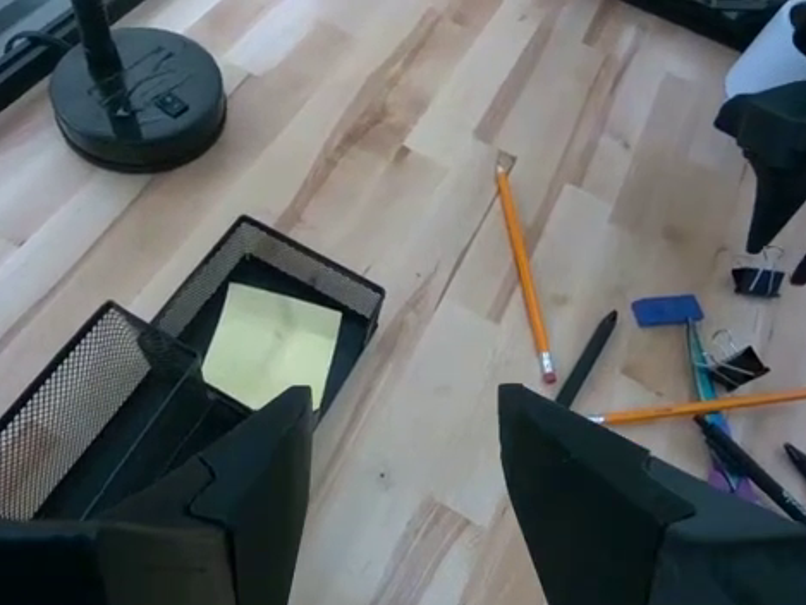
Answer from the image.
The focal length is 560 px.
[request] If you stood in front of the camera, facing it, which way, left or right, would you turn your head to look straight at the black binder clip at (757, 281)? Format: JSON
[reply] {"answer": "left"}
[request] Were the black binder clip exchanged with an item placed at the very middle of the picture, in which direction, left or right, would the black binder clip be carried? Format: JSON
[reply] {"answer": "left"}
